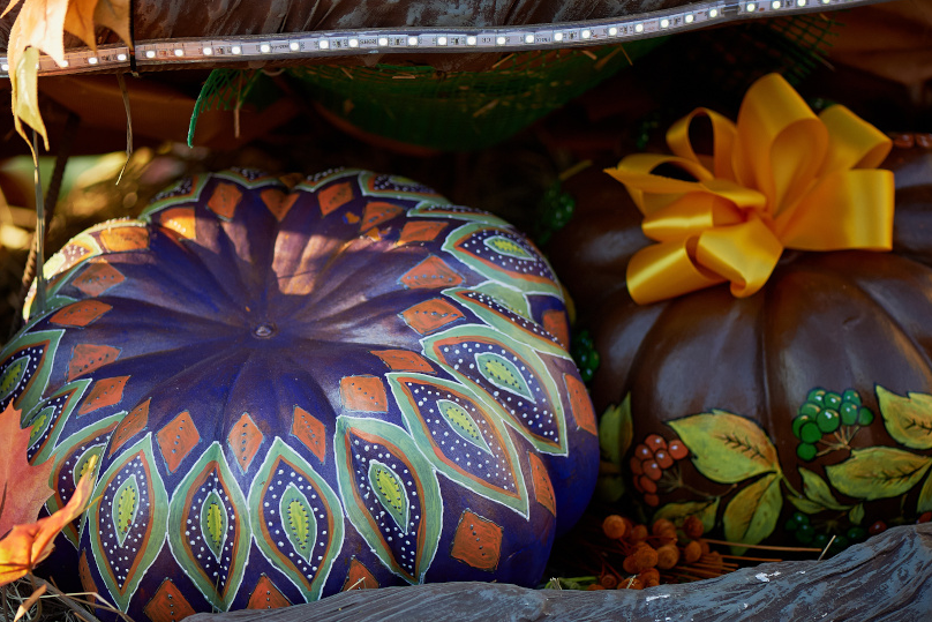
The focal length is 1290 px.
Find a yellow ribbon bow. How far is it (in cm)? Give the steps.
Location: (758, 194)
Edge pixels: (629, 261), (889, 145)
Apparent size = √((889 - 629)² + (261 - 145)²) = 285 px
True size ≈ 17.5 cm
Distance = focal length × true size / apparent size = 1290 × 17.5 / 285 = 79.2 cm
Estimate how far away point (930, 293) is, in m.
0.76
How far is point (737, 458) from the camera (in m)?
0.77
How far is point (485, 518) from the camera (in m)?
0.66
